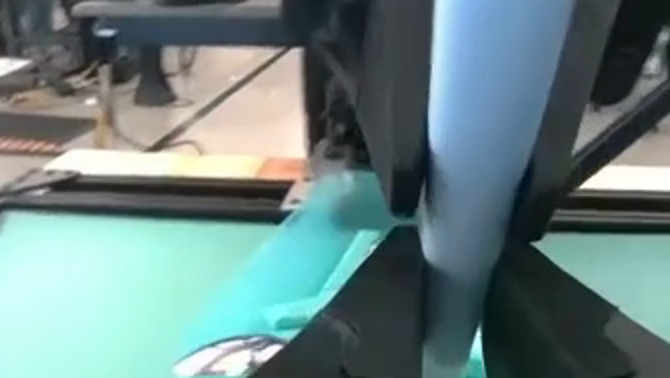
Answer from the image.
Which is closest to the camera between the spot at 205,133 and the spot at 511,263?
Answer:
spot at 511,263
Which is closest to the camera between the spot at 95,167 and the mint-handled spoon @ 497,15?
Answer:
mint-handled spoon @ 497,15
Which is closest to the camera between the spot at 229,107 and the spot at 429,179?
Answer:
spot at 429,179
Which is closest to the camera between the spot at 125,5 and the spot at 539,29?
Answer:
spot at 539,29
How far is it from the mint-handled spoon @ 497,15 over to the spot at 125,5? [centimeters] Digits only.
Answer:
100.9
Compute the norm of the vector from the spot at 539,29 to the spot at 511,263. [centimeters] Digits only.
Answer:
3.5
